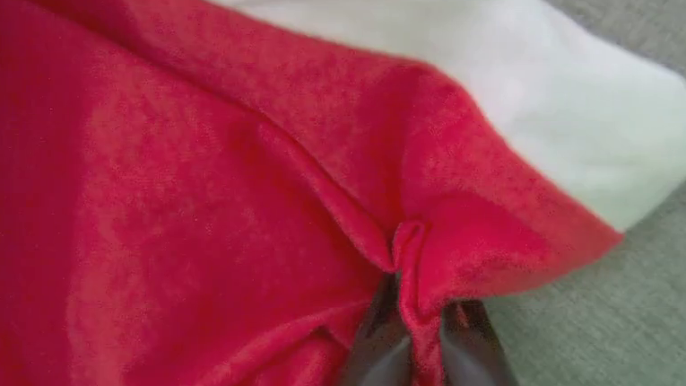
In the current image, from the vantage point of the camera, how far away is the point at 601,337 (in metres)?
0.084

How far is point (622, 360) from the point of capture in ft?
0.270

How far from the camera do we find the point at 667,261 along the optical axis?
0.080 meters

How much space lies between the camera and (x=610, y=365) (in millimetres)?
83

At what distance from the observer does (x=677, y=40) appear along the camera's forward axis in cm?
8.1

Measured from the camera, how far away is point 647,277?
0.267ft

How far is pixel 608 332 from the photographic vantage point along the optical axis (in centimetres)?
8.3

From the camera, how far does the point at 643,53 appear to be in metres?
0.083

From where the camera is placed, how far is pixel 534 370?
88mm
